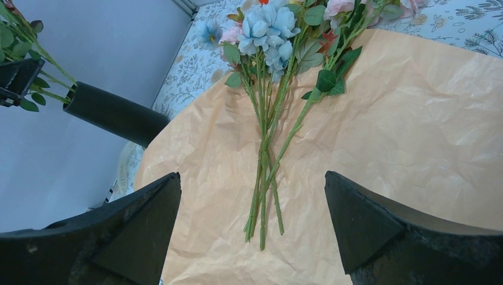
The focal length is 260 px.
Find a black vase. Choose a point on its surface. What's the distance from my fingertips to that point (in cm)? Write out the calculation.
Where the fingertips would meet: at (252, 177), depth ≈ 14.9 cm
Black vase: at (96, 106), depth ≈ 53.8 cm
Ahead = object depth - fingertip depth = 53.8 - 14.9 = 38.9 cm
Right of the fingertips ≈ -33.1 cm
Down from the fingertips ≈ -10.0 cm
Distance = √(ahead² + right² + down²) = √(38.9² + (-33.1)² + (-10.0)²) = 52.0 cm
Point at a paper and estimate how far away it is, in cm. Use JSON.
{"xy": [406, 135], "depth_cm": 28.2}
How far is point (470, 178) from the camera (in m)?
0.24
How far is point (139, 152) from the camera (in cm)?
70.9
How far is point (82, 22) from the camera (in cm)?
67.5
